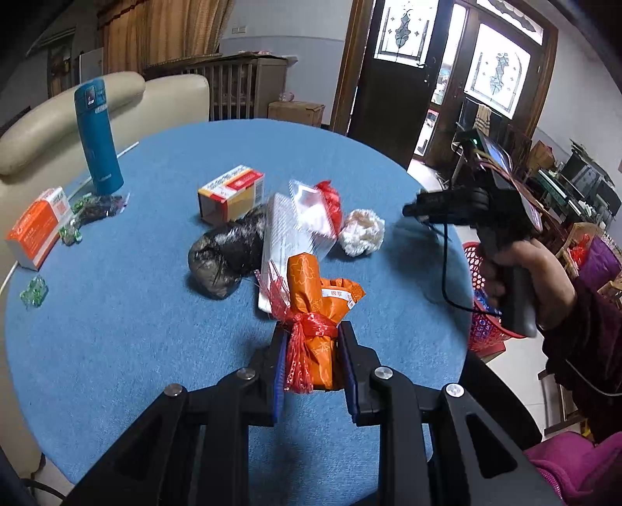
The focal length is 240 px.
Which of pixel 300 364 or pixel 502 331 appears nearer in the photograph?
pixel 300 364

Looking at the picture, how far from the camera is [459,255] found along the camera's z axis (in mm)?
316

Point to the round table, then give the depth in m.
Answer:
(116, 311), 0.184 m

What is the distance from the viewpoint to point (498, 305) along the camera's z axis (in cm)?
17.2

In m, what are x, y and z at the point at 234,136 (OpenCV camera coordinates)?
(-0.191, -0.325, 0.509)

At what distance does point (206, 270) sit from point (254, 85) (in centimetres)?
204.2

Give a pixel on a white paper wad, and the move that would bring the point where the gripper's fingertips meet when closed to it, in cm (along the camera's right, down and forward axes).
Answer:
(361,231), offset (5.7, -7.6, 13.4)

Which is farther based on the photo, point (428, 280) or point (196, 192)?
point (196, 192)

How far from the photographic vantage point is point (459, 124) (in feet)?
5.362

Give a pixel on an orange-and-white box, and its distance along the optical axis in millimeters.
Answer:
[231, 194], 256 millimeters

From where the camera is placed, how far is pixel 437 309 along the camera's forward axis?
241mm

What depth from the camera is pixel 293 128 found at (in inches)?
23.39

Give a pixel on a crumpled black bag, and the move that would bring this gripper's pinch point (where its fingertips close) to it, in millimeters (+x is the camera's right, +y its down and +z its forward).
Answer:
(225,260), offset (-77, -41, 78)

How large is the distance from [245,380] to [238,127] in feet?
2.229

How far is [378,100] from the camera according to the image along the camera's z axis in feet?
5.685

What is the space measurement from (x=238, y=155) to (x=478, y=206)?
0.435 metres

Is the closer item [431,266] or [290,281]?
[290,281]

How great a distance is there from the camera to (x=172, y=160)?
40.5 centimetres

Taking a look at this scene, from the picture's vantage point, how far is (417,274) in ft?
0.899

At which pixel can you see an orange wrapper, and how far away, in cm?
(315, 307), 10.1 cm

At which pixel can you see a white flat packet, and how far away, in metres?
(287, 233), 0.218 metres

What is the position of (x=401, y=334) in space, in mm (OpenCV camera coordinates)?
(89, 65, 216)

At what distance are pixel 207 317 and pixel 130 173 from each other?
0.406m
